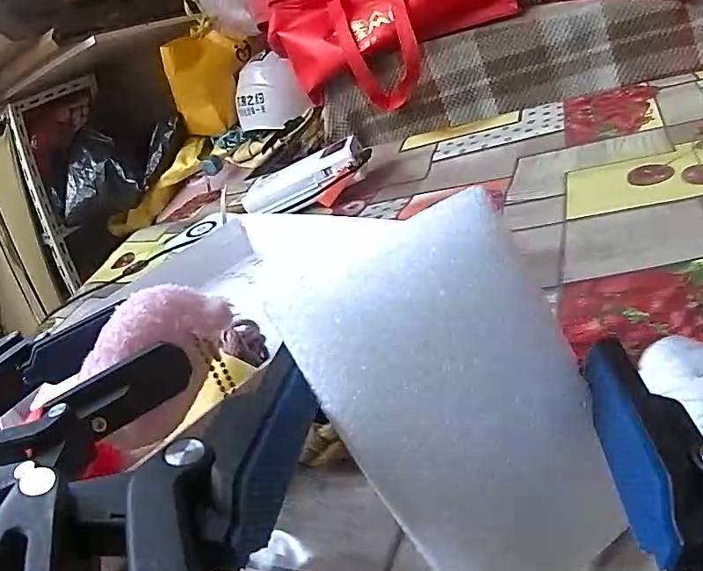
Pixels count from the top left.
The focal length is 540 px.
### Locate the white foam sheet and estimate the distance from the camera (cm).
(441, 385), 10.3 centimeters

